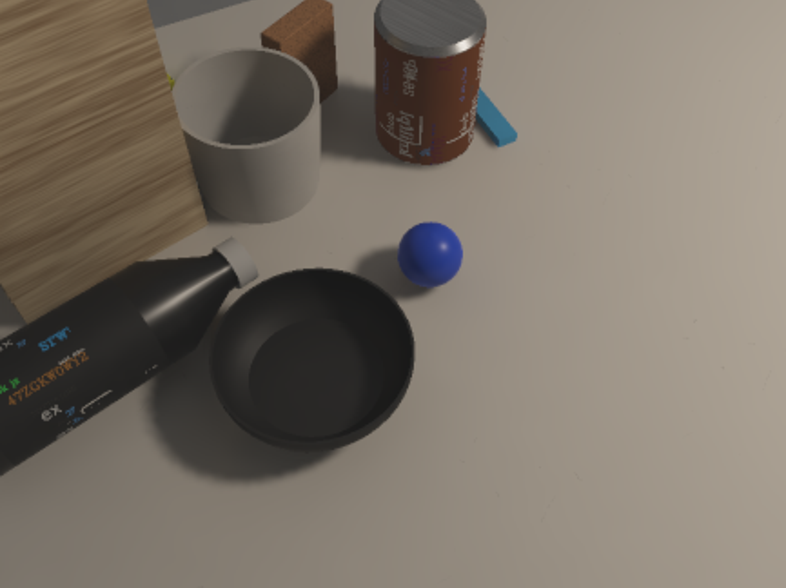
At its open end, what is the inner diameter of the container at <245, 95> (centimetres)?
8.7 centimeters
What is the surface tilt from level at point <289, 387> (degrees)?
0 degrees
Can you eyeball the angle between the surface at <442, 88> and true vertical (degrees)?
0 degrees
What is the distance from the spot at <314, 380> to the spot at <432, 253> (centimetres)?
10.7 centimeters
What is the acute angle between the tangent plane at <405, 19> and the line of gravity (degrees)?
90 degrees
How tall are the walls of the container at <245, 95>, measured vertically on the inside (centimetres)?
7.6 centimeters
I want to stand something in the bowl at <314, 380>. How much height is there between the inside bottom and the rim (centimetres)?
3.0 centimeters
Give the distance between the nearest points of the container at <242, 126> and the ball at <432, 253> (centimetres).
7.9 centimeters
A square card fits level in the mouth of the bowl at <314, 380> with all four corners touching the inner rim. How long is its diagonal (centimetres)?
11.4 centimeters
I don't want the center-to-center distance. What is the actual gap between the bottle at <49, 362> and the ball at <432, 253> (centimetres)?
8.9 centimeters
